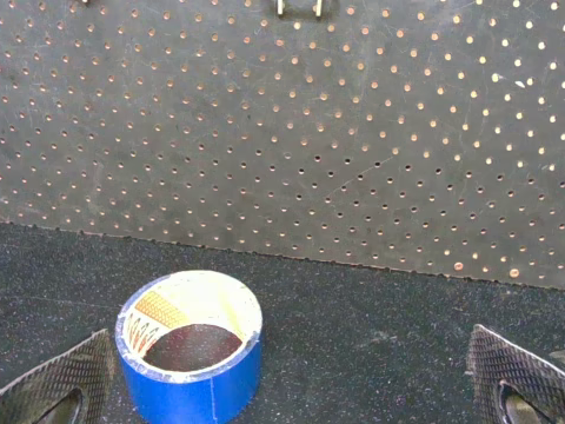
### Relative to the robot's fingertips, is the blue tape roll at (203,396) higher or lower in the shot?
lower

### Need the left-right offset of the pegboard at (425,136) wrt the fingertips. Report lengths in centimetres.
right 10.5 cm

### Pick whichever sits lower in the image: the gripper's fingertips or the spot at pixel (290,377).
the spot at pixel (290,377)

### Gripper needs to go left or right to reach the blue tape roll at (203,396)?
left

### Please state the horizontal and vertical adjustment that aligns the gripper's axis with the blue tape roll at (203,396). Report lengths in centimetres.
left 5.1 cm, down 11.7 cm

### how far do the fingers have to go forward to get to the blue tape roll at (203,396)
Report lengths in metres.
0.067 m

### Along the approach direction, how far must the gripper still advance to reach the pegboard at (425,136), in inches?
9.3 in

